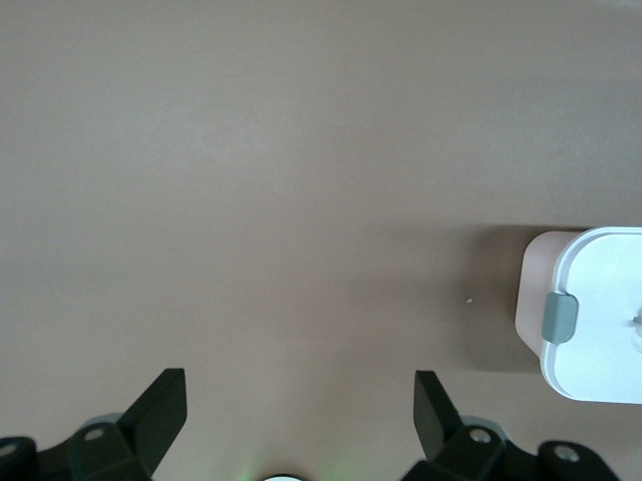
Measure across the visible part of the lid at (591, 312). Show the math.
True span ≈ 23.2 cm
Opposite edges: (591, 229), (591, 400)
Apparent span = 400 - 229 = 171 px
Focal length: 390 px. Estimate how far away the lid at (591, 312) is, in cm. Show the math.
Depth = focal length × true span / apparent span = 390 × 23.2 / 171 = 52.9 cm
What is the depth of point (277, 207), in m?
0.624
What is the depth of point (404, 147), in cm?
60.8
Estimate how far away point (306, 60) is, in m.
0.585
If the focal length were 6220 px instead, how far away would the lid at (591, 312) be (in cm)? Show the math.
Depth = focal length × true span / apparent span = 6220 × 23.2 / 171 = 843.9 cm
